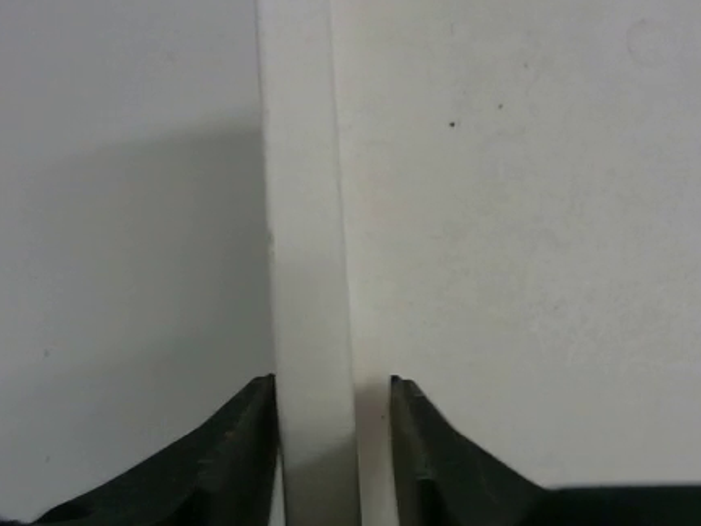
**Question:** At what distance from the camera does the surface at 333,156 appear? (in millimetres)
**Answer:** 133

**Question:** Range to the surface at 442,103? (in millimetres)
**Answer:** 165

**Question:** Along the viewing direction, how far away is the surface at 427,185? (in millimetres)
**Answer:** 163

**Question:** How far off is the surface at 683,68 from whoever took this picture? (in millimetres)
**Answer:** 167

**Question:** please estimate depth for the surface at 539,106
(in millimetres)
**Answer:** 165

